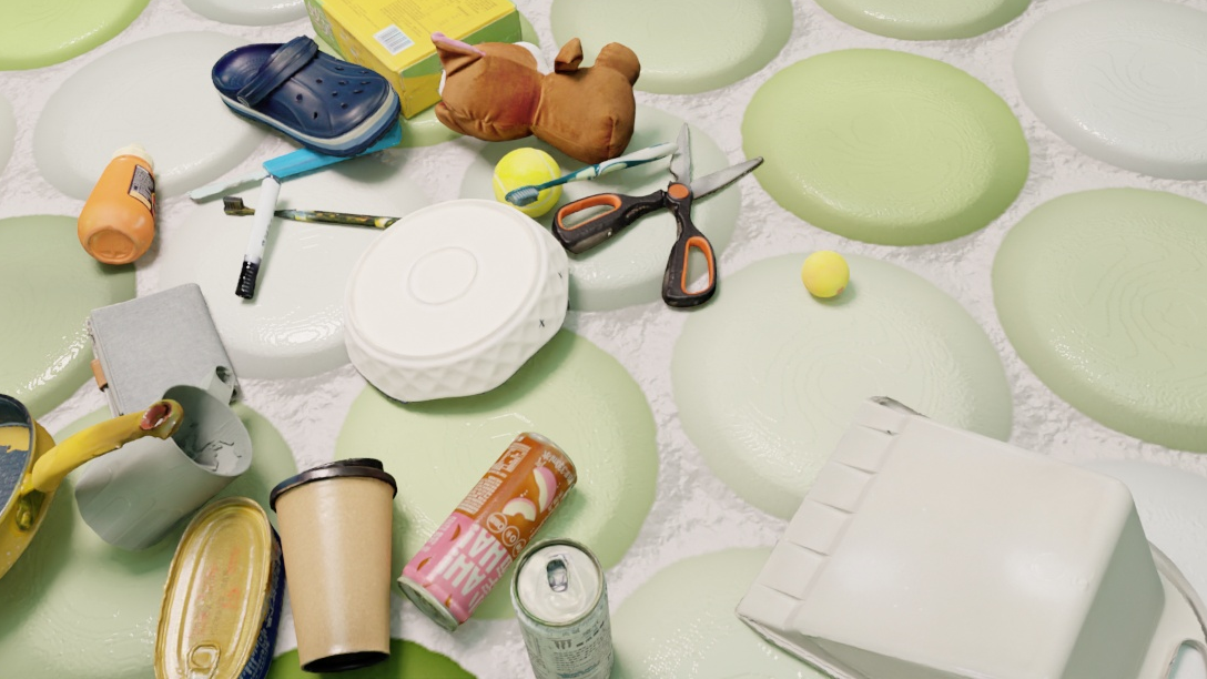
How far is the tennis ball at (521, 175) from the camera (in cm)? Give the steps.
Endpoints: (492, 175), (562, 175)
True span ≈ 6.5 cm
Apparent span = 562 − 492 = 70 px
Focal length ≈ 1020 px
Depth = focal length × true span / apparent span = 1020 × 6.5 / 70 = 94.7 cm
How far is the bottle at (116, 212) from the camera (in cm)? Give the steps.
Endpoints: (150, 158), (98, 261)
True span ≈ 11.2 cm
Apparent span = √((150 − 98)² + (261 − 158)²) = 115 px
Depth = focal length × true span / apparent span = 1020 × 11.2 / 115 = 99.3 cm
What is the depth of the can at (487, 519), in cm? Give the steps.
Endpoints: (560, 447), (421, 610)
True span ≈ 15.7 cm
Apparent span = √((560 − 421)² + (610 − 447)²) = 214 px
Depth = focal length × true span / apparent span = 1020 × 15.7 / 214 = 74.8 cm
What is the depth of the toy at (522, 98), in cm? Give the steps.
Endpoints: (439, 89), (635, 107)
True span ≈ 18.8 cm
Apparent span = √((635 − 439)² + (107 − 89)²) = 197 px
Depth = focal length × true span / apparent span = 1020 × 18.8 / 197 = 97.3 cm
